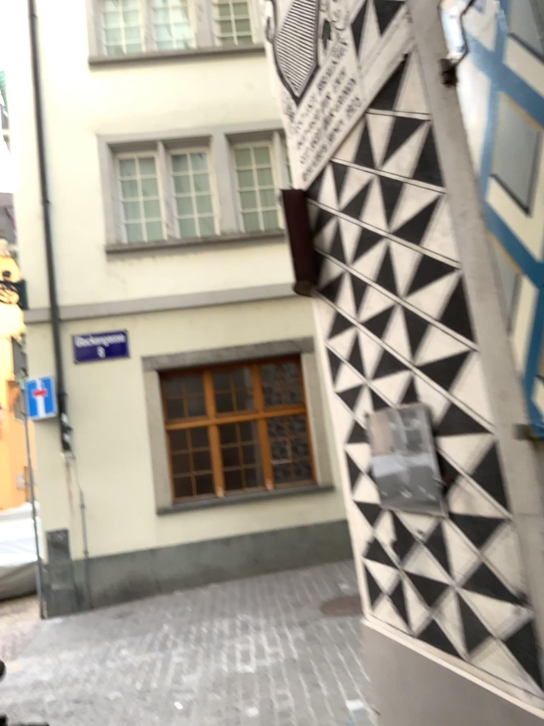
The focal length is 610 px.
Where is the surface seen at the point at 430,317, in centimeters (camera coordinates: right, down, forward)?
(56, -15, 217)

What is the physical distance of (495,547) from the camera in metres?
1.93

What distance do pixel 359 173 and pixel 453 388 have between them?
1054 millimetres

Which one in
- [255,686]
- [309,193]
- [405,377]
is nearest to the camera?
[405,377]

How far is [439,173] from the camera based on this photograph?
2.04 meters

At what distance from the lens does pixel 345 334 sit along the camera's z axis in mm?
2879

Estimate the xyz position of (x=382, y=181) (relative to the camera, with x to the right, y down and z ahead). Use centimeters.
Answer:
(43, -70, 240)

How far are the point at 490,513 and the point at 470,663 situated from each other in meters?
0.59

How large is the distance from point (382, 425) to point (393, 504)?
0.33 m

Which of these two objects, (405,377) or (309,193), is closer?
(405,377)

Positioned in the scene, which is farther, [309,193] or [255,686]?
[255,686]

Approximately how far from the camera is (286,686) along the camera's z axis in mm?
4164

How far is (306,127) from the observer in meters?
3.06

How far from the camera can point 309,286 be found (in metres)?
3.11

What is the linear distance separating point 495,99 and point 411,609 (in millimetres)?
1908

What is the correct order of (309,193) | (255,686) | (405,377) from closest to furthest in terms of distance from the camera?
1. (405,377)
2. (309,193)
3. (255,686)

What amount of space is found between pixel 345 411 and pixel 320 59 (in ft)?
5.43

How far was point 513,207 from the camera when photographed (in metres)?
1.69

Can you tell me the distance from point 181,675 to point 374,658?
2.39 meters

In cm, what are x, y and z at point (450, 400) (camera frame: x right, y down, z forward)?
(61, 13, 210)

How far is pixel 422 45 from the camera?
206cm

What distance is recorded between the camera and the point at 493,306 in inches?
72.4
